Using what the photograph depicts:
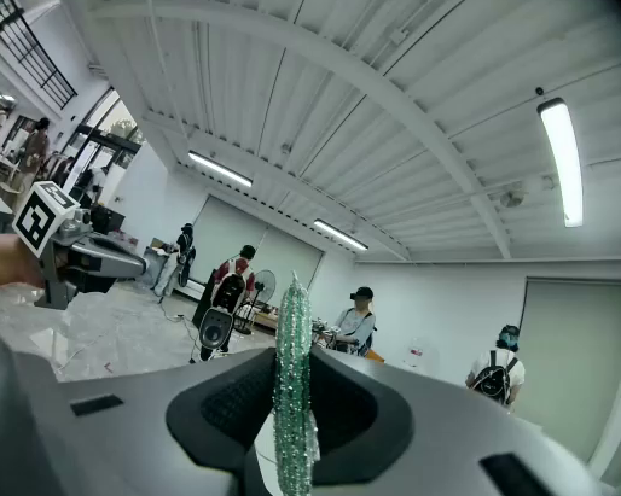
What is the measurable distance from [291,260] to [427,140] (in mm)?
4028

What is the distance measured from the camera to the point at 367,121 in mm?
1435

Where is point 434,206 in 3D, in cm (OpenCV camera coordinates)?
(156.7, -53.2, 206.4)

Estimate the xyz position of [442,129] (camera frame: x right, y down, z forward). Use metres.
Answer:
(1.077, -0.967, 1.168)

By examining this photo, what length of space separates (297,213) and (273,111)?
2566 mm

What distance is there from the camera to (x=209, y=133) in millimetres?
2308

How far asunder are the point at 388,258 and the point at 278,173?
300.9cm

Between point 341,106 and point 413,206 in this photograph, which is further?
point 413,206

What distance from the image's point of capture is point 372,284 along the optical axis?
14.244ft

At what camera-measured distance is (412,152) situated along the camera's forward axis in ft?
5.036

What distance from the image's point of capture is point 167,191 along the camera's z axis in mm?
3608

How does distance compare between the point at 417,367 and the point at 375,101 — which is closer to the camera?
the point at 375,101

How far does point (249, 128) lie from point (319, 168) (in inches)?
41.33

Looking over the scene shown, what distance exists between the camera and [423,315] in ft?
9.184

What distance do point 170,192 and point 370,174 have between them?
4.408 metres

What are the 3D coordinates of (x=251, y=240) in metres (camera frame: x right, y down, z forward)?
(-1.483, -0.194, 4.463)

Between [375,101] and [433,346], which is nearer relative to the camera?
[375,101]

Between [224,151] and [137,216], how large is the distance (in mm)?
3000

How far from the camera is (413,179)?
183.6cm

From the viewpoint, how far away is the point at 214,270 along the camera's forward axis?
9.355 ft

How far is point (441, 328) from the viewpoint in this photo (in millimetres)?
2395

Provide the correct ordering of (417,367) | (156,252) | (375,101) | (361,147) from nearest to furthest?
(375,101) → (361,147) → (417,367) → (156,252)

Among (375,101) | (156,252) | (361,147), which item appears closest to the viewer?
(375,101)
